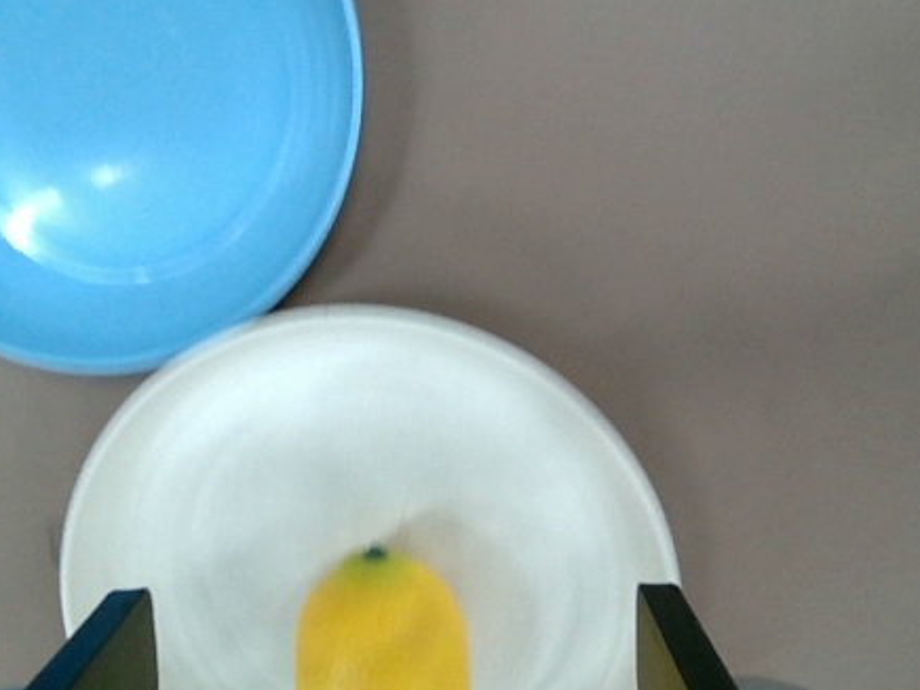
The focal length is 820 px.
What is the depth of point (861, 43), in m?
0.271
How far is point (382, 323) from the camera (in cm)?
27.8
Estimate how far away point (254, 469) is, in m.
0.297
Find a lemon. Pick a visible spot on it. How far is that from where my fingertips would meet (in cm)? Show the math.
Where the fingertips would meet: at (396, 600), depth ≈ 16.4 cm
Lemon: at (382, 678), depth ≈ 25.2 cm
Ahead = object depth − fingertip depth = 25.2 − 16.4 = 8.8 cm
Right of the fingertips ≈ -1.0 cm
Down from the fingertips ≈ 5.7 cm
Total distance = √(ahead² + right² + down²) = √(8.8² + (-1.0)² + 5.7²) = 10.5 cm
